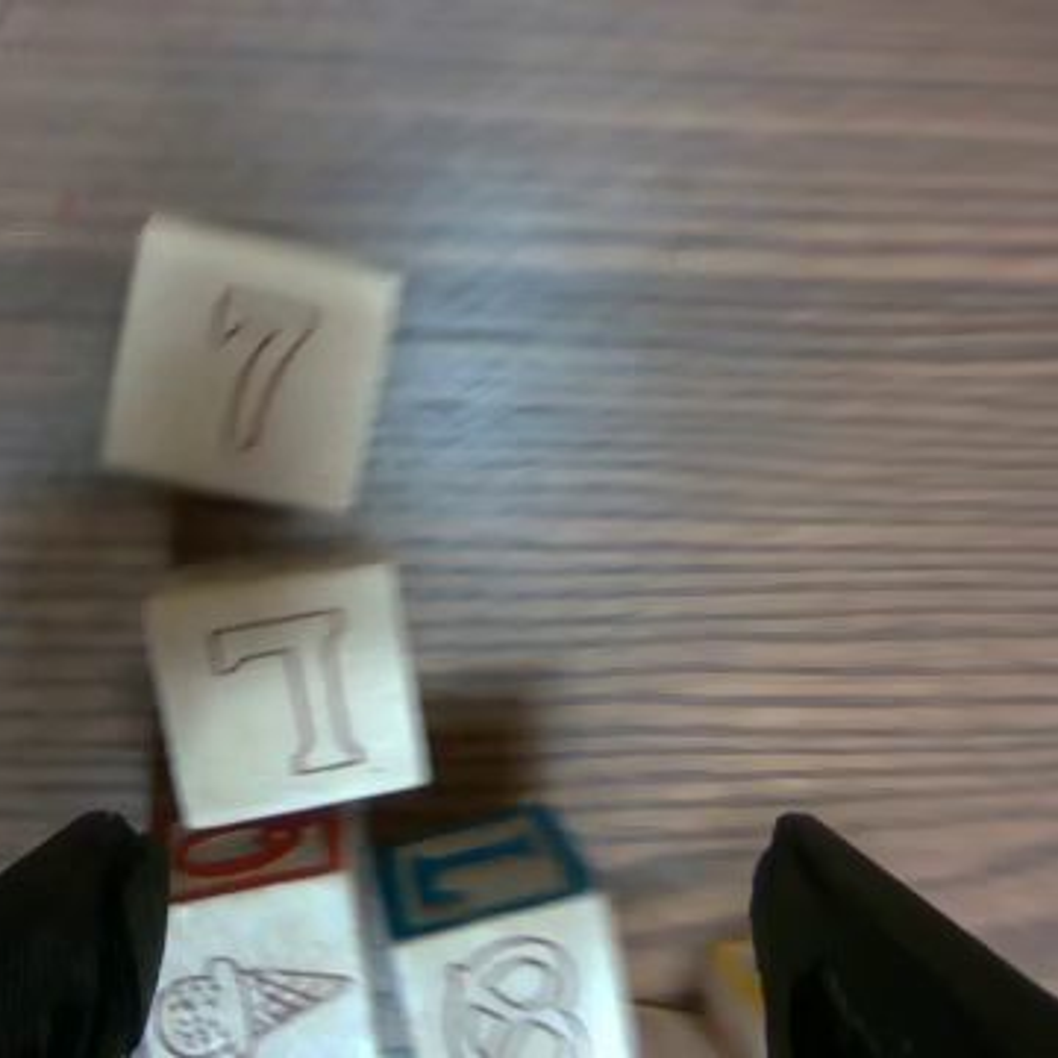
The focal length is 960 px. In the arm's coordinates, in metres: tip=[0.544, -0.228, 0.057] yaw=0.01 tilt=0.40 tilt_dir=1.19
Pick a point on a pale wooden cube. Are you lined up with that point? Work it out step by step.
Pale wooden cube: pixel (257, 318)
Going straight down, the gripper lands at: (385, 777)
Offset right in the picture ~ -0.015 m
Offset up in the picture ~ 0.056 m
Picture right, in the arm's axes = (cos(yaw), sin(yaw)) = (cos(0.01), sin(0.01)) = (1.000, 0.010)
Picture up, in the arm's axes = (-sin(yaw), cos(yaw)) = (-0.010, 1.000)
Move = offset right * picture right + offset up * picture up = -0.015 * (1.000, 0.010) + 0.056 * (-0.010, 1.000) = (-0.016, 0.056) m
New position = tip + move = (0.544, -0.228) + (-0.016, 0.056) = (0.528, -0.172) m
Distance to move = sqrt((-0.016)**2 + 0.056**2) = 0.058 m
Lined up (within 0.02 m)? 0.058 >= 0.02, so no
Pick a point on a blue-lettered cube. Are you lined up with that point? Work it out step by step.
Blue-lettered cube: pixel (504, 938)
Going straight down, the gripper lands at: (385, 777)
Offset right in the picture ~ 0.016 m
Offset up in the picture ~ -0.023 m
Picture right, in the arm's axes = (cos(yaw), sin(yaw)) = (cos(0.01), sin(0.01)) = (1.000, 0.010)
Picture up, in the arm's axes = (-sin(yaw), cos(yaw)) = (-0.010, 1.000)
Move = offset right * picture right + offset up * picture up = 0.016 * (1.000, 0.010) + (-0.023) * (-0.010, 1.000) = (0.016, -0.023) m
New position = tip + move = (0.544, -0.228) + (0.016, -0.023) = (0.560, -0.251) m
Distance to move = sqrt(0.016**2 + (-0.023)**2) = 0.028 m
Lined up (within 0.02 m)? 0.028 >= 0.02, so no
